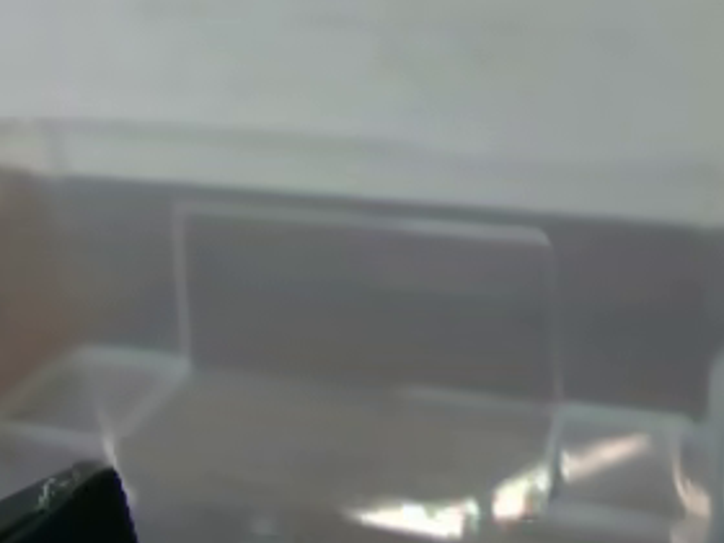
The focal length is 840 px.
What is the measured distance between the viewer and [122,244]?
452 millimetres

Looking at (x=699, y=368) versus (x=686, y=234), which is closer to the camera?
(x=686, y=234)

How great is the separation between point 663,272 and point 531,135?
24.1 centimetres

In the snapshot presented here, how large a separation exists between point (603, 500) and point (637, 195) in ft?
0.434

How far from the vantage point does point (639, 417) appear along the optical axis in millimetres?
394

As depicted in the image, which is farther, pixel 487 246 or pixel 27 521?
pixel 487 246

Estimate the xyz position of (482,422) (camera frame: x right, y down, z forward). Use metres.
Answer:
(0.060, 0.074, 0.409)

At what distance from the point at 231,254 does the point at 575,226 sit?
0.171 metres

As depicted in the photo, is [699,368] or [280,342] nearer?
[699,368]

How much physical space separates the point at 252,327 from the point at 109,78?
0.335 meters

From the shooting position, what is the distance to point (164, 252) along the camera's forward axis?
1.459 ft

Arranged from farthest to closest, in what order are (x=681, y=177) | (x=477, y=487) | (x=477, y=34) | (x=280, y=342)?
(x=477, y=34) > (x=280, y=342) > (x=477, y=487) > (x=681, y=177)

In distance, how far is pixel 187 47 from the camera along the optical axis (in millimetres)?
650

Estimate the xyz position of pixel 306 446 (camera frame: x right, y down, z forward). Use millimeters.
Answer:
(-24, 82, 408)

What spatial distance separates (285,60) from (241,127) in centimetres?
7.1

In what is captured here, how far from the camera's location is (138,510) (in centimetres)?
38.3

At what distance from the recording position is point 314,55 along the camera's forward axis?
0.611 meters

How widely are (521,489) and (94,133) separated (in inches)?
10.44

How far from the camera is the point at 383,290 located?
0.409 meters

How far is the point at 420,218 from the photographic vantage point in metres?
0.386

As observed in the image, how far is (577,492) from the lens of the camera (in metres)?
0.358

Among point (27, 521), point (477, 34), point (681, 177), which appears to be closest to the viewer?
point (27, 521)

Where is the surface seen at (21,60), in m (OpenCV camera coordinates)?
(-0.265, -0.169, 0.722)
